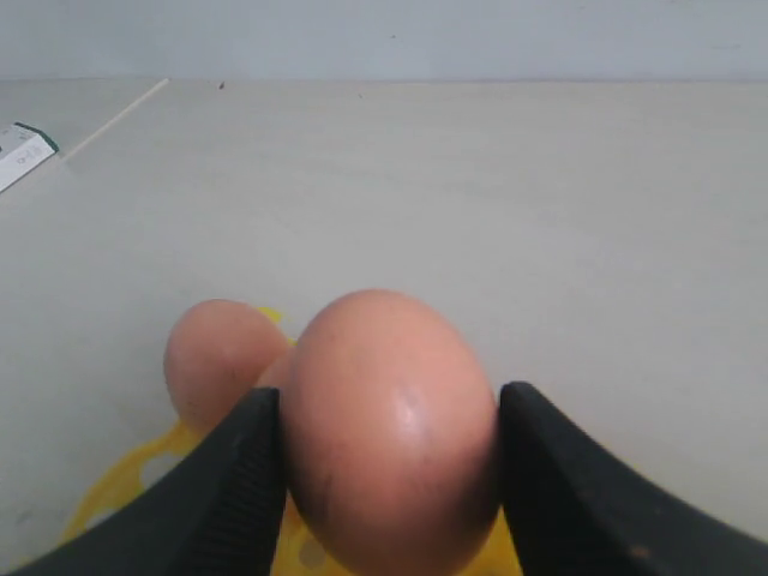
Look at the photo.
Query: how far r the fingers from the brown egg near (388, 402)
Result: From the end effector fingertips to the brown egg near (388, 402) it is 24 millimetres.
